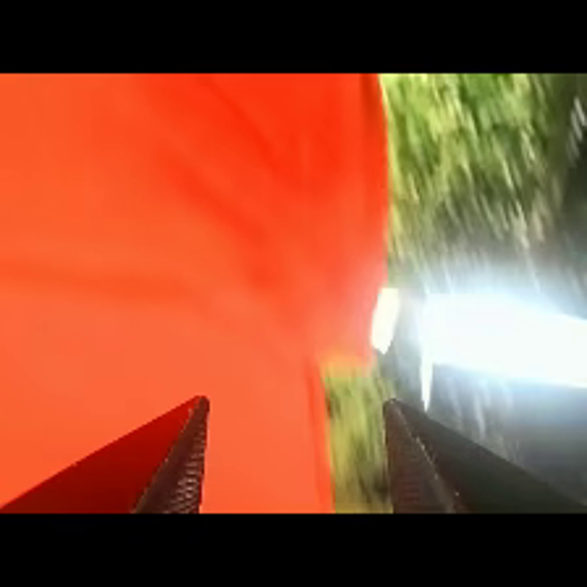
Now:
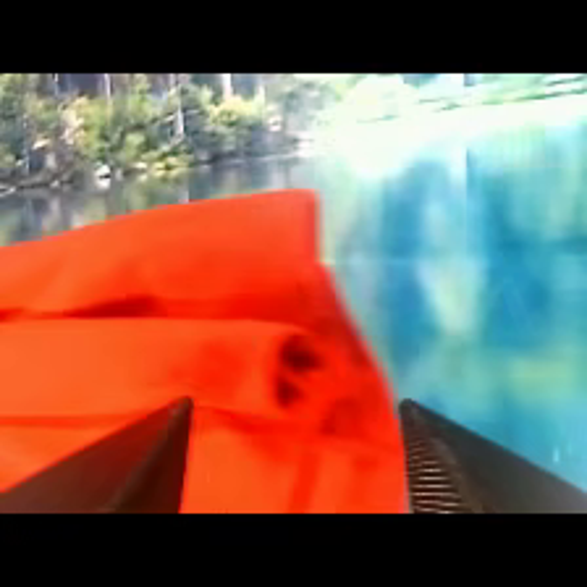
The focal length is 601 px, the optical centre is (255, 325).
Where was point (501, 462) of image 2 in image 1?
on the gripper
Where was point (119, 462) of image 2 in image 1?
on the gripper
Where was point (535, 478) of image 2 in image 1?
on the gripper
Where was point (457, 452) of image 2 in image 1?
on the gripper
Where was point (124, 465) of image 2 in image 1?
on the gripper
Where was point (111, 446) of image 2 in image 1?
on the gripper
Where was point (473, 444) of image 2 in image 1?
on the gripper
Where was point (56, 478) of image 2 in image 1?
on the gripper
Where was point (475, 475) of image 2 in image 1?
on the gripper
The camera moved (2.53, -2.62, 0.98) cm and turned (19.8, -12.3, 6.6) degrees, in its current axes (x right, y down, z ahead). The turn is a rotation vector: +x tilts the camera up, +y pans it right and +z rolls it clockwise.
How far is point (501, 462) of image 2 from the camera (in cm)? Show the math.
Same point in image 1: it moves with the camera, so can't triangulate
Depth by eye ≈ 12.2 cm
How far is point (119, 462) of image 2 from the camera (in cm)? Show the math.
Same point in image 1: it moves with the camera, so can't triangulate
Depth by eye ≈ 12.1 cm
